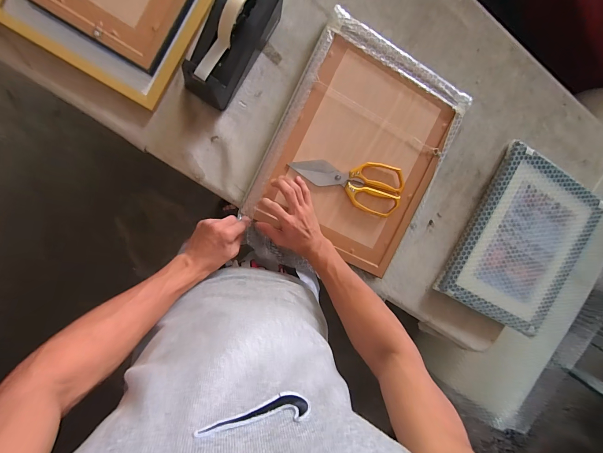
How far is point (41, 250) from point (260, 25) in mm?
1698

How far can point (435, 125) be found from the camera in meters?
0.581

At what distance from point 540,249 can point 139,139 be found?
2.888ft

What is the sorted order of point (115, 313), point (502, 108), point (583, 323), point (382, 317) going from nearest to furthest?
1. point (115, 313)
2. point (382, 317)
3. point (502, 108)
4. point (583, 323)

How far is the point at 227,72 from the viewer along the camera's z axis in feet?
1.522

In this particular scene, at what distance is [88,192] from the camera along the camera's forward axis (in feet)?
4.311

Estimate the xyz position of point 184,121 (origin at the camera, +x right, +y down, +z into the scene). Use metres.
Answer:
(-0.210, -0.187, 0.516)

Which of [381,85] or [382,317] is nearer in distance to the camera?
[382,317]

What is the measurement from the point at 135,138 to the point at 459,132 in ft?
2.086

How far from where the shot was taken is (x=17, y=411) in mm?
232

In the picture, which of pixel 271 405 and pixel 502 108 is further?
pixel 502 108

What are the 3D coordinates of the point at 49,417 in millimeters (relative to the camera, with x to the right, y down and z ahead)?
(-212, 161, 241)

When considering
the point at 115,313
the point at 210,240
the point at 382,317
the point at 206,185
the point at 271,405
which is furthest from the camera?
the point at 206,185

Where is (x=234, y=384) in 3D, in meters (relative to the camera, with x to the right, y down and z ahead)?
(-0.055, 0.129, 0.232)

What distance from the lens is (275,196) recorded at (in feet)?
1.770

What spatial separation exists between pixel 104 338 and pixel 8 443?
12.8 cm

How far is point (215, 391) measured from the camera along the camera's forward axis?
0.218 meters

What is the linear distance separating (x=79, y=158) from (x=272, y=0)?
123.0 cm

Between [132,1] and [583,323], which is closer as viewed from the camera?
[132,1]

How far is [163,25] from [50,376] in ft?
1.700

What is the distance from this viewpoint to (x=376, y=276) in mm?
594

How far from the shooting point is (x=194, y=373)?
0.232 meters

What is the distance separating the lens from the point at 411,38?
56.6 centimetres
